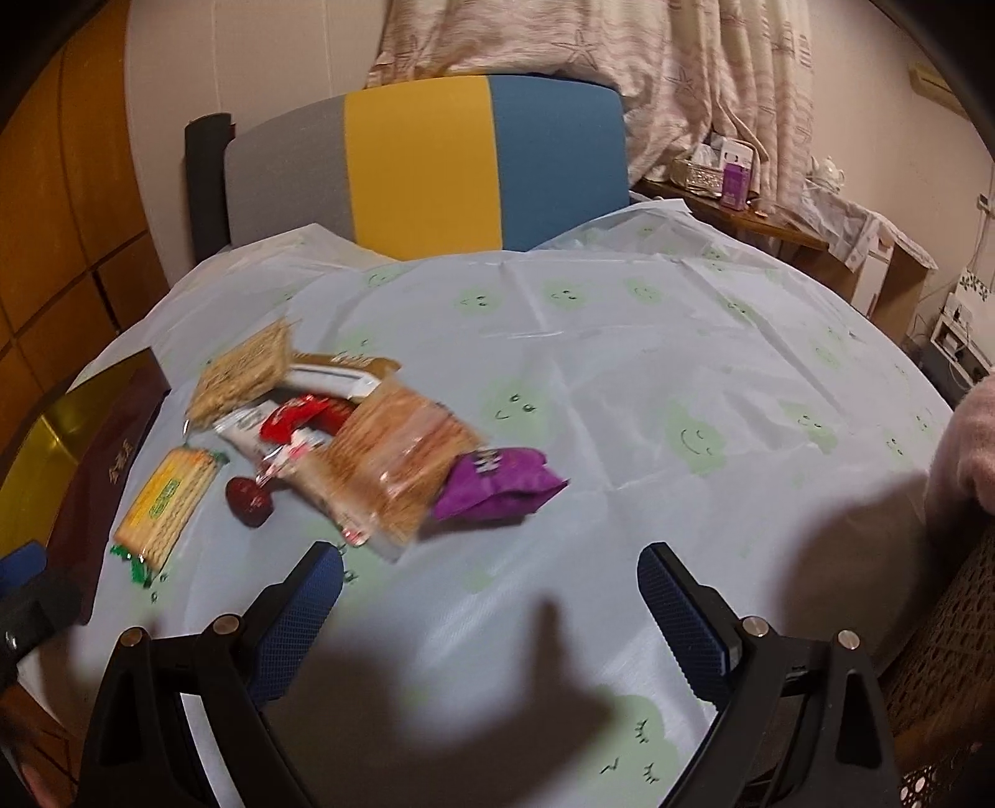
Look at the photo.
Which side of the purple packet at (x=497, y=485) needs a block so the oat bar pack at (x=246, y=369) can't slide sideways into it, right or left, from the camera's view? Left.
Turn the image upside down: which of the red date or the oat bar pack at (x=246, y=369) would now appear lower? The oat bar pack.
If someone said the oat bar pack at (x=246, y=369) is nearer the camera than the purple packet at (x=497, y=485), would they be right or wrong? Wrong.
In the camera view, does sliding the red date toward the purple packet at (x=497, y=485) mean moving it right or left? Right.
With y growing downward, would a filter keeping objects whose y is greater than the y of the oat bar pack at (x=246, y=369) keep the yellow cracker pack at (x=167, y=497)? Yes.
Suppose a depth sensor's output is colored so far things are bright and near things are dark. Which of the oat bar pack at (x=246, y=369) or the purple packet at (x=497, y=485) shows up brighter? The oat bar pack.
